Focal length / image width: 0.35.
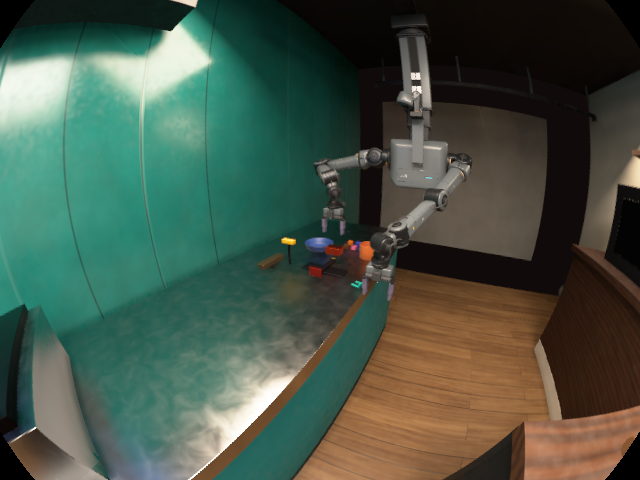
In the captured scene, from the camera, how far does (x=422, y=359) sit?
1523 mm

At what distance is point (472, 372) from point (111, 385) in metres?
2.12

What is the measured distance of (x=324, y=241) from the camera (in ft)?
4.38

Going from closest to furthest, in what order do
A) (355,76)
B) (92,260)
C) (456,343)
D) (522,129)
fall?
(92,260)
(456,343)
(355,76)
(522,129)

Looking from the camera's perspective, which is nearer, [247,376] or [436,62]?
[247,376]

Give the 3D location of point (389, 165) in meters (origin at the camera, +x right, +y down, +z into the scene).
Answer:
(0.382, -0.410, 1.151)

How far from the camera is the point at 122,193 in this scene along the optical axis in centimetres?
62.8

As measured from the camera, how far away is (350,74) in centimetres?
217.1

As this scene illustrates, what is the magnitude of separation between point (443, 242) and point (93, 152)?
4843mm

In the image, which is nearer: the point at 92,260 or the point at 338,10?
the point at 92,260

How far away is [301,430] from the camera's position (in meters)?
0.65

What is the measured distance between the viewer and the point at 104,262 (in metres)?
0.59

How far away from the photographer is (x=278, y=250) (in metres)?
1.29

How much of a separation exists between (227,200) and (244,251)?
0.33 m

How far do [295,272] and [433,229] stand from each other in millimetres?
3852

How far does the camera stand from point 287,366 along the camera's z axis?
1.668ft

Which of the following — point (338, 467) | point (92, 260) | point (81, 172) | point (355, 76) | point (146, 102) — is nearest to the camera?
point (81, 172)

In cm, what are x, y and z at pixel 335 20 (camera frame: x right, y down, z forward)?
(13.3, -189.0, 127.3)

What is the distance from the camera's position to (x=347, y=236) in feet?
5.01

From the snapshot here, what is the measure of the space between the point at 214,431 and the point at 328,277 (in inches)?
29.60

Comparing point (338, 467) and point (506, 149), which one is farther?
point (506, 149)

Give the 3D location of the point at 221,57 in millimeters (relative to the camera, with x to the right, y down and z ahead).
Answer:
(-525, -974, 837)

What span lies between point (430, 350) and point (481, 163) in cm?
348.6
